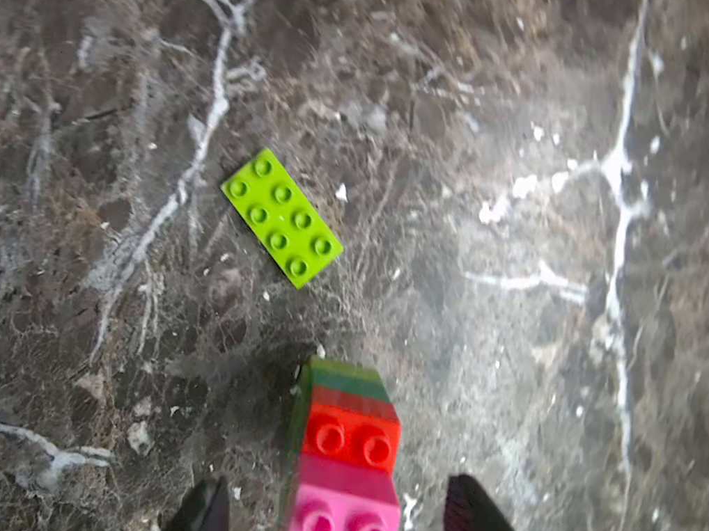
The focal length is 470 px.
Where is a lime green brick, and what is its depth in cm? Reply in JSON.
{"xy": [287, 224], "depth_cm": 24.2}
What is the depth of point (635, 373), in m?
0.26
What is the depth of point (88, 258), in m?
0.25
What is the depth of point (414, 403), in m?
0.26
